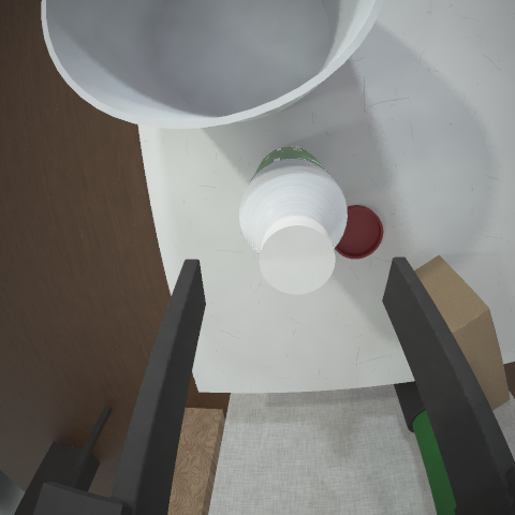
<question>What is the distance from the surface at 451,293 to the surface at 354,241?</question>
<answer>approx. 114 mm</answer>
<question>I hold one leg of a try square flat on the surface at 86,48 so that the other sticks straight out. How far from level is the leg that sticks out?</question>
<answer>approx. 1 degree</answer>
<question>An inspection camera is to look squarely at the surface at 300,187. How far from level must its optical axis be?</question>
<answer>approx. 24 degrees</answer>
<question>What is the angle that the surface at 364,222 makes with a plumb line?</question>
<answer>approx. 90 degrees</answer>
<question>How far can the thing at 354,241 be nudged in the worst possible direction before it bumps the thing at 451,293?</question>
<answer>approx. 59 mm</answer>
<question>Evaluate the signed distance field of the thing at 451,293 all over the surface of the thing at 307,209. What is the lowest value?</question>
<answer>approx. 144 mm</answer>
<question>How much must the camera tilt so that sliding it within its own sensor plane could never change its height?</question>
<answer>approx. 25 degrees</answer>
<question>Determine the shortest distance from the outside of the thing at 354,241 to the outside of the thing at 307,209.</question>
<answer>approx. 30 mm</answer>
